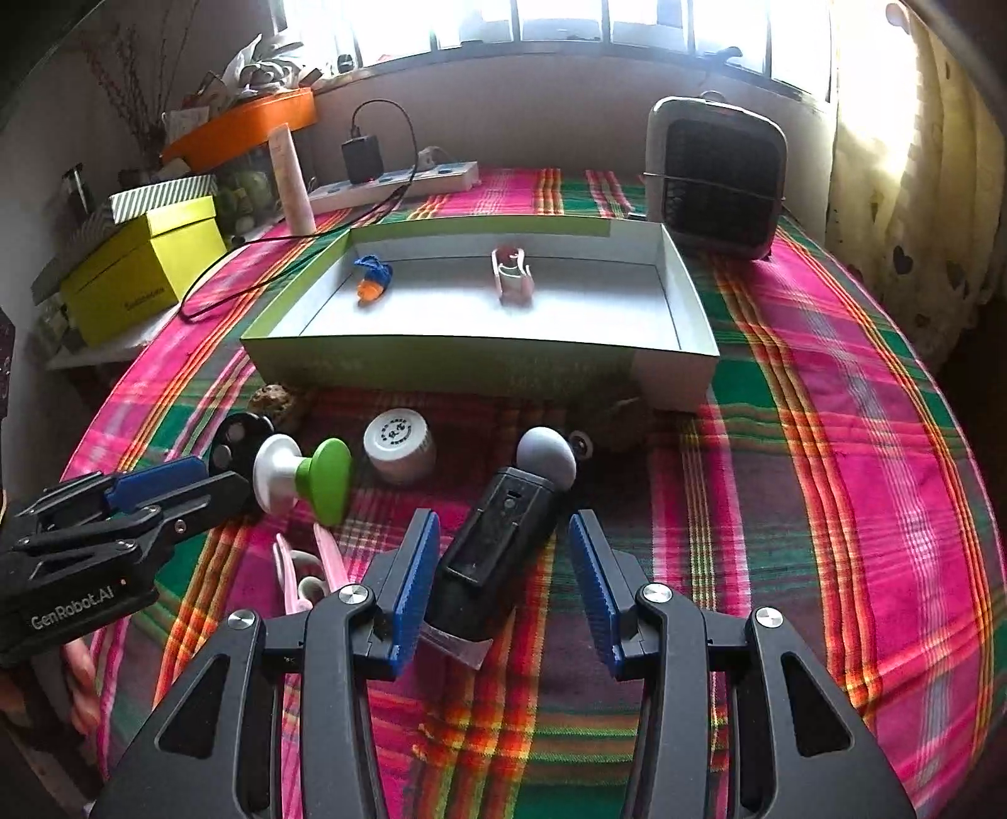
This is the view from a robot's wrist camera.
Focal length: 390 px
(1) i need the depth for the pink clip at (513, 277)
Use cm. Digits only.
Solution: 22.8
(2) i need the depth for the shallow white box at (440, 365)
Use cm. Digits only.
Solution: 17.1
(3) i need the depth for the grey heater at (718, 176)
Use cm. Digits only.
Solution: 21.6
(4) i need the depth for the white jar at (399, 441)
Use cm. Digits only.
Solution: 14.7
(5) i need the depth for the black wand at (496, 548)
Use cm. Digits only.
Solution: 11.3
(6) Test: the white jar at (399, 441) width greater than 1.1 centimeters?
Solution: Yes
